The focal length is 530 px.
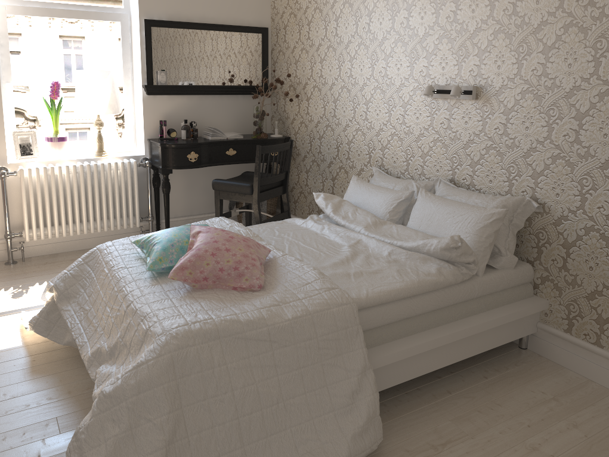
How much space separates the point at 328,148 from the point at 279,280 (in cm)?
202

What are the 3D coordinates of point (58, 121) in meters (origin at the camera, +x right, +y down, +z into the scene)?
(-1.82, -0.79, 3.83)

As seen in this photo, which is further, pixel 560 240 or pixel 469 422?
pixel 560 240

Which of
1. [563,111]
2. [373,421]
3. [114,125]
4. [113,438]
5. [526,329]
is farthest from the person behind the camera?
[114,125]

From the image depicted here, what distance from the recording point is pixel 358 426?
1.81m

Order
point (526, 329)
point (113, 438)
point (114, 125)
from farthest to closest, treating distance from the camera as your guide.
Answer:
1. point (114, 125)
2. point (526, 329)
3. point (113, 438)

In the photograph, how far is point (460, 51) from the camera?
2.72m

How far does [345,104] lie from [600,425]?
2.40 meters

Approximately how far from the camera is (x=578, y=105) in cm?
223

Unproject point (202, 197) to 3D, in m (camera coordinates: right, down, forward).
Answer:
(-0.87, -0.27, 4.47)

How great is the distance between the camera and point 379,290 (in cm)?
209

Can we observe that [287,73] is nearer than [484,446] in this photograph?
No

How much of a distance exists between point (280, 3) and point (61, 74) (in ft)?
5.95

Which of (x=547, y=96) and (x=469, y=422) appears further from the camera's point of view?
(x=547, y=96)

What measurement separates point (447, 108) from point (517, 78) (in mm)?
464

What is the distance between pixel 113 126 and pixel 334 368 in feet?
10.3

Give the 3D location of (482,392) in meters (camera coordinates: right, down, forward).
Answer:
(0.75, 0.69, 2.29)

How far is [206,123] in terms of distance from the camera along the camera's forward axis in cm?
433

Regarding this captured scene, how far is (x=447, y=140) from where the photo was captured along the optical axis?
2898 millimetres

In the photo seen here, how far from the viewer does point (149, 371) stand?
5.23 ft

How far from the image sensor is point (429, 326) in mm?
2224

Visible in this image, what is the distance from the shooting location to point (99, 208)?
3.89 m

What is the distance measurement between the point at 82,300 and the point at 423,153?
1979 millimetres
